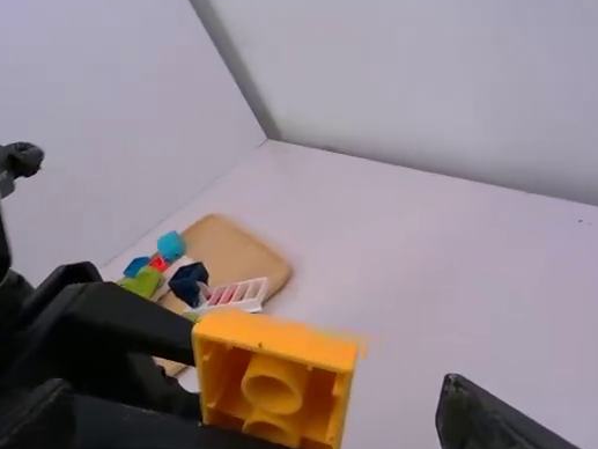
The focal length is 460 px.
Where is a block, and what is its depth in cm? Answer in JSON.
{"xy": [274, 375], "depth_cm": 9.1}
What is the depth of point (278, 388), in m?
0.10
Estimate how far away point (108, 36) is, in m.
0.70
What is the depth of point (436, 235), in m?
0.44
